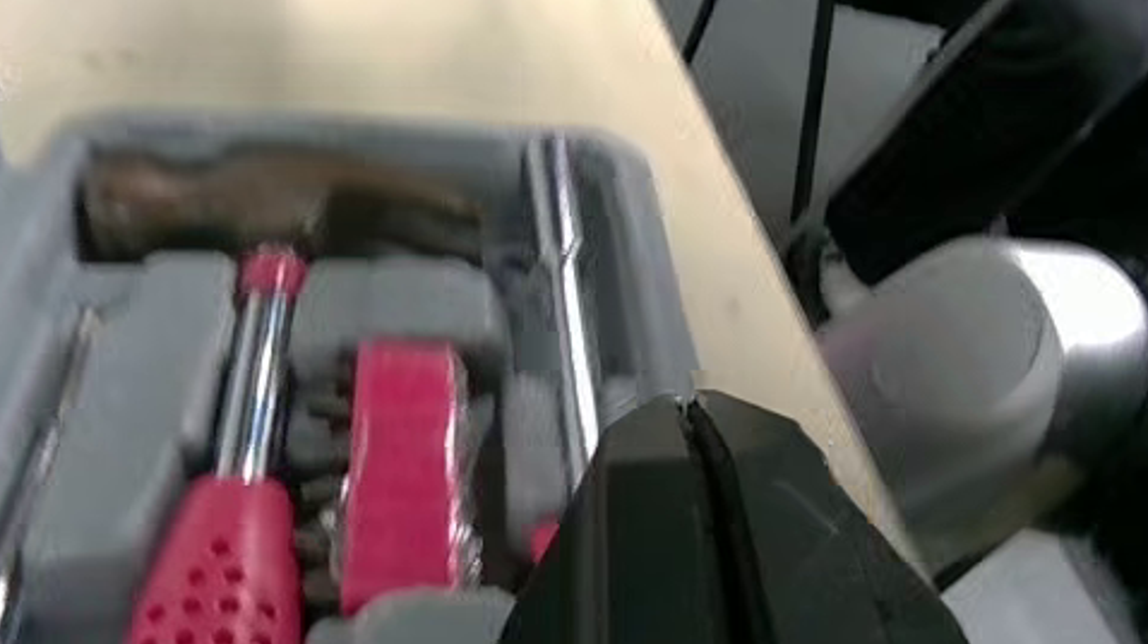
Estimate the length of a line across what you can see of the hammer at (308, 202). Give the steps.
Real size ≈ 7.1 cm
Edges: (80, 200), (476, 205)
Size in the image = sqrt((476 - 80)^2 + (205 - 200)^2) = 396 px
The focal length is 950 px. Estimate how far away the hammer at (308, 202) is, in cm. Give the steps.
Distance = focal length * real size / size in the image = 950 * 7.1 / 396 = 17.0 cm
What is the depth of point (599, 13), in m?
0.26
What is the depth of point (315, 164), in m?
0.18
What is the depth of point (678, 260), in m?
0.19
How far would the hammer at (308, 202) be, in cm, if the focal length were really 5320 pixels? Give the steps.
Distance = focal length * real size / size in the image = 5320 * 7.1 / 396 = 95.4 cm
